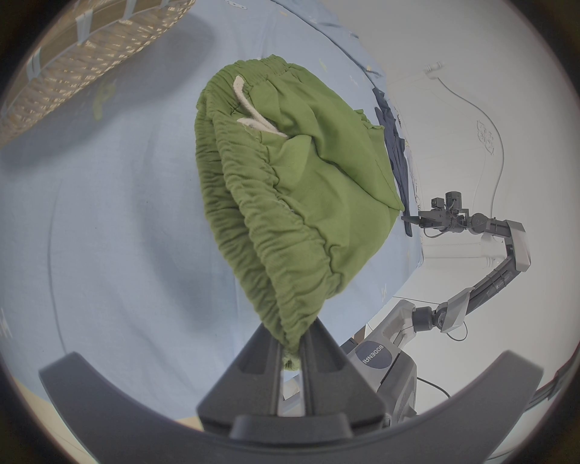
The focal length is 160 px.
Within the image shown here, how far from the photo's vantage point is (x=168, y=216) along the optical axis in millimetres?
90

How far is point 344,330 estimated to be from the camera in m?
0.210

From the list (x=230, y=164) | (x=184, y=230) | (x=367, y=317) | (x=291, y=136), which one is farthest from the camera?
(x=367, y=317)

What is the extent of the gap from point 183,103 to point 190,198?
8.6cm

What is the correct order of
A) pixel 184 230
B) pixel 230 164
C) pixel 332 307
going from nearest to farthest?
1. pixel 230 164
2. pixel 184 230
3. pixel 332 307

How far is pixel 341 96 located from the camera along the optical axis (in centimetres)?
27.3

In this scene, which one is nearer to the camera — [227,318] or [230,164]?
[230,164]

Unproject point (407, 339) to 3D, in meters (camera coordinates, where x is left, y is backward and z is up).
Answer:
(-0.377, -0.364, -0.345)

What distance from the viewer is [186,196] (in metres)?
0.098

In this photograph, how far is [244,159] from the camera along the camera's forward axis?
8.0 centimetres

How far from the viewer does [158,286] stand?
0.266 ft

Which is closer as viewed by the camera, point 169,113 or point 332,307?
point 169,113

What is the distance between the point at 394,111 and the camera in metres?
0.773

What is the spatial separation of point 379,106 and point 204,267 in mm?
847

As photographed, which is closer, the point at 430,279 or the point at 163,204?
the point at 163,204

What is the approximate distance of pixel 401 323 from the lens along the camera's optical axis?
37.7 centimetres

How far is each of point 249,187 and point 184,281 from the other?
0.079m

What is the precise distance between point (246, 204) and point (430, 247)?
107.8cm

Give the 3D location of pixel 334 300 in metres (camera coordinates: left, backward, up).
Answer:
(-0.060, -0.195, -0.092)

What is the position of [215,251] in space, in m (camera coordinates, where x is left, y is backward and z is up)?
(0.055, -0.109, -0.014)

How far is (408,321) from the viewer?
0.381 metres

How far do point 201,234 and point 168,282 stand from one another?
0.041 m

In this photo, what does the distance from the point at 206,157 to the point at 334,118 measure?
146 mm
